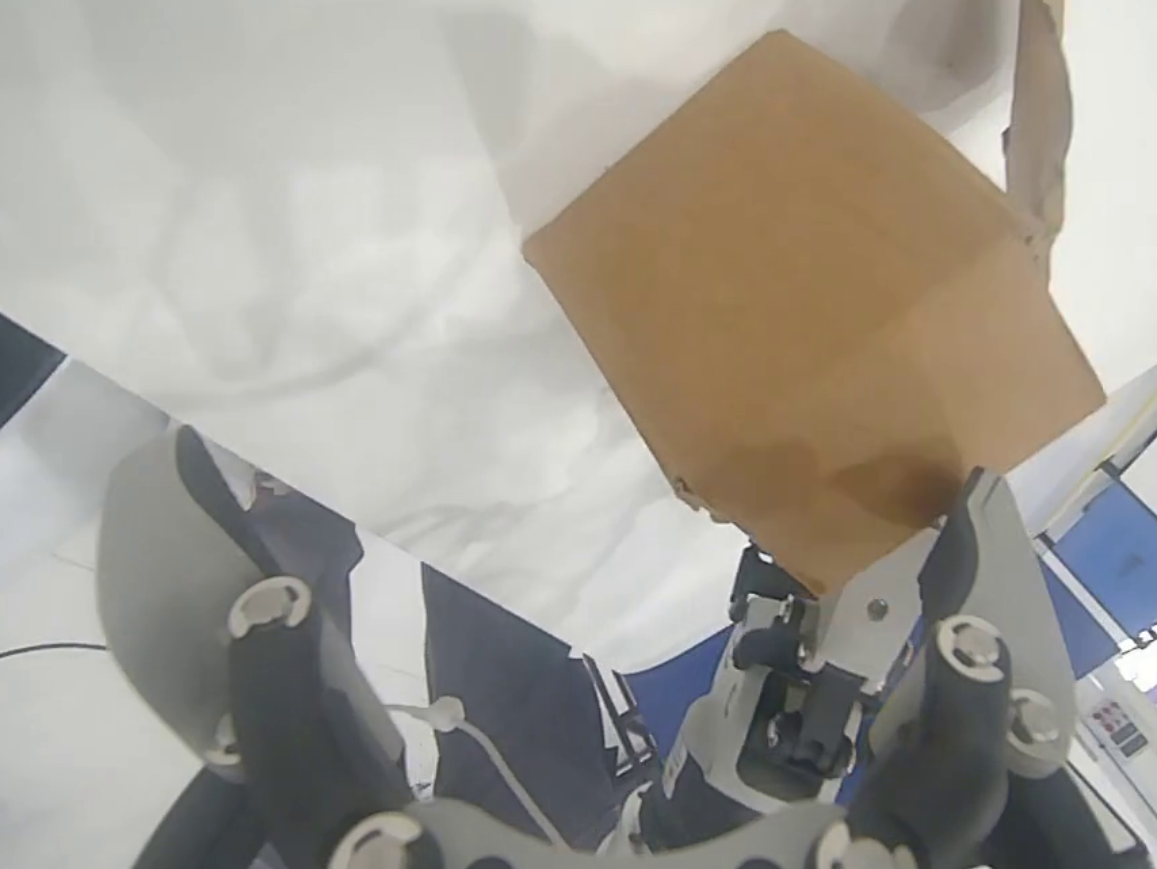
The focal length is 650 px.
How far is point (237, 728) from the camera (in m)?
0.07
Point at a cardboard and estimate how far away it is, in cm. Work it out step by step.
Pixel: (824, 320)
Endpoints: (637, 424), (990, 182)
Apparent span = √((990 - 637)² + (424 - 182)²) = 428 px
Physical span ≈ 8.4 cm
Distance from the camera = focal length × physical span / apparent span = 650 × 8.4 / 428 = 12.8 cm
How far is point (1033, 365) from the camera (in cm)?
12.6
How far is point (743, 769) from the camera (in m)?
0.20
